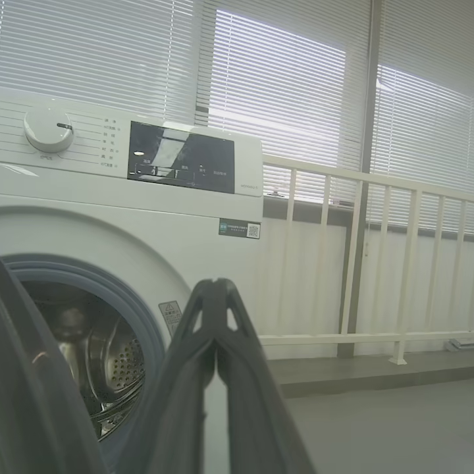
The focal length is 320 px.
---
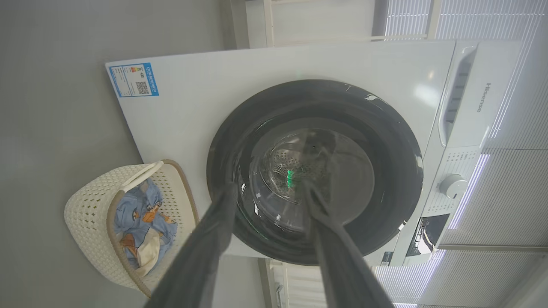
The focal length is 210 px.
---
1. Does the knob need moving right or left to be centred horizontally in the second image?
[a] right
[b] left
b
